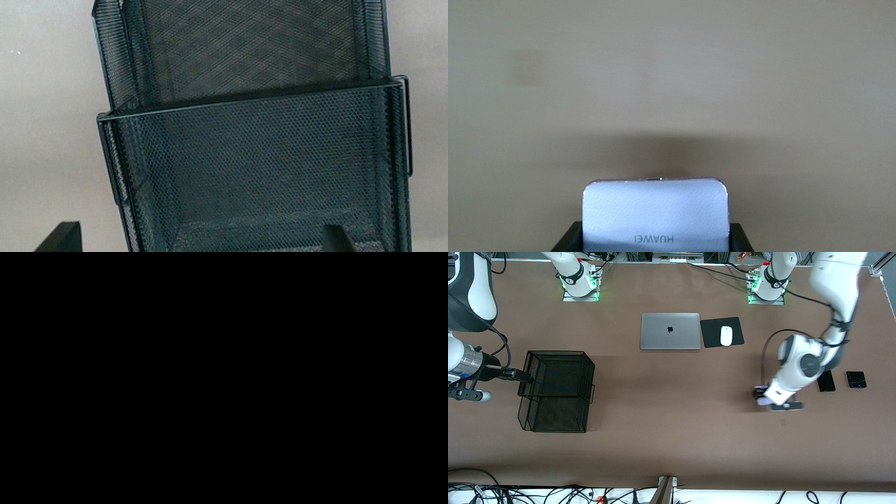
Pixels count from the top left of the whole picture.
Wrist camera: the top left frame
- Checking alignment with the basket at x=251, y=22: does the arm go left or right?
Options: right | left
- right
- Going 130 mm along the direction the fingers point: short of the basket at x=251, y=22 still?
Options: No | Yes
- Yes
